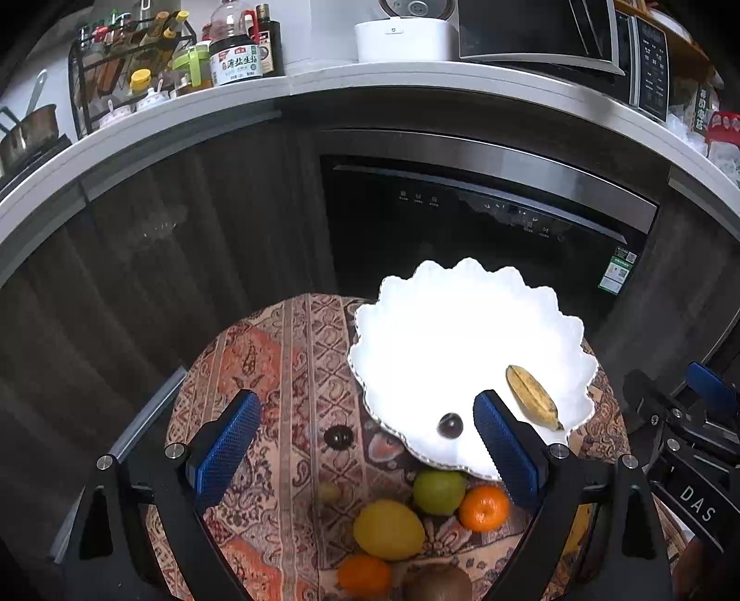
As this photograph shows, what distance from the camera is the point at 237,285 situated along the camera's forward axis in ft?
1.581

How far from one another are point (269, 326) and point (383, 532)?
31.8cm

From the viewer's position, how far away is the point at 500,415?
0.087m

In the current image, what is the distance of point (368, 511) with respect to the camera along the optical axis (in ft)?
0.636

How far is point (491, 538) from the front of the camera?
19.1cm

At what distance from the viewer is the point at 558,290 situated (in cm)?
41.3

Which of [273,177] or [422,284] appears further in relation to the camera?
[273,177]

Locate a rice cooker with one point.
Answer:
(407,33)

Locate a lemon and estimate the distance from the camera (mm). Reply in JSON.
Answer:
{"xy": [388, 529], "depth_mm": 177}

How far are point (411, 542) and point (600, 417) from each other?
280 mm

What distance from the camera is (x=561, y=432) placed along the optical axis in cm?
21.4

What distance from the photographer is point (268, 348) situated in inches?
14.77

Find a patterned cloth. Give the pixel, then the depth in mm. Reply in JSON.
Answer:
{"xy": [277, 370], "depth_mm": 349}

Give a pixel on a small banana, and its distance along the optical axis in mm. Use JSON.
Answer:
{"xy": [531, 397], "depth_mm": 257}

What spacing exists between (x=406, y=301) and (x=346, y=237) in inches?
11.23

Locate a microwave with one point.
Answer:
(577, 41)

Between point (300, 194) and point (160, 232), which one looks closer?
point (160, 232)

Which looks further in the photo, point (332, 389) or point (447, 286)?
point (447, 286)

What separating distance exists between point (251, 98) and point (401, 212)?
0.328m

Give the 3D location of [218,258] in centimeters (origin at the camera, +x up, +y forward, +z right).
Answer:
(9.3, 42.3, -24.5)

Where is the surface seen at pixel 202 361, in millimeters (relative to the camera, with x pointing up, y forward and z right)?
(-69, 361, -237)

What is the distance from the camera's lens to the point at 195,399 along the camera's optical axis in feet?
1.038

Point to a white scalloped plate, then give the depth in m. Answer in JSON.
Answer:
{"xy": [462, 333], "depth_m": 0.358}
